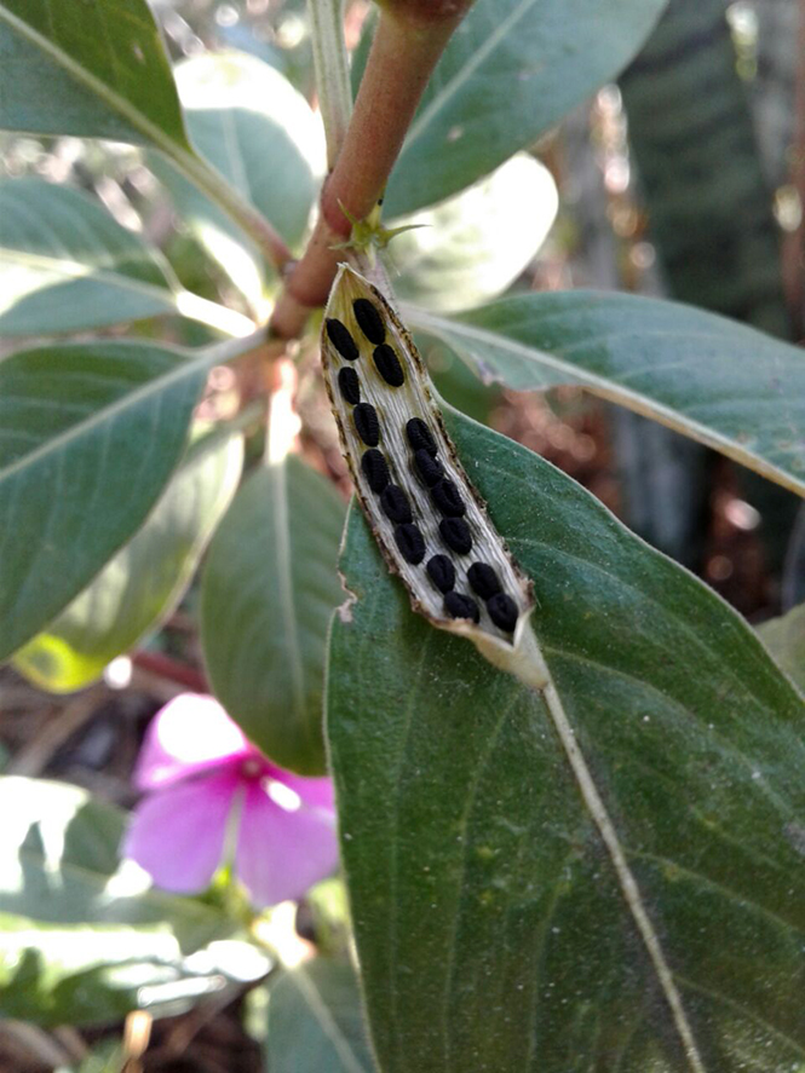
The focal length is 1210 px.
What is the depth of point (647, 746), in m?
0.117
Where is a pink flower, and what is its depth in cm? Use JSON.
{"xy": [225, 809], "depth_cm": 18.9}
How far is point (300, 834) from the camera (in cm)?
18.7
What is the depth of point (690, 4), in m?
0.241
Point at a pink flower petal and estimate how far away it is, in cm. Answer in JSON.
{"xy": [182, 831], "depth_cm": 18.7}
